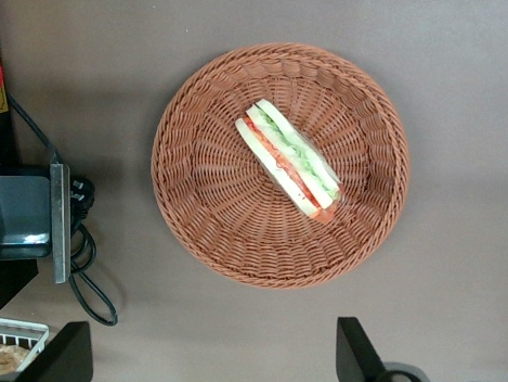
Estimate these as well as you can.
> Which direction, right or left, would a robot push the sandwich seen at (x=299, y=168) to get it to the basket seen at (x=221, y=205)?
Left.
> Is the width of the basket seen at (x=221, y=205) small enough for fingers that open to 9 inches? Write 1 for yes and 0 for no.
0
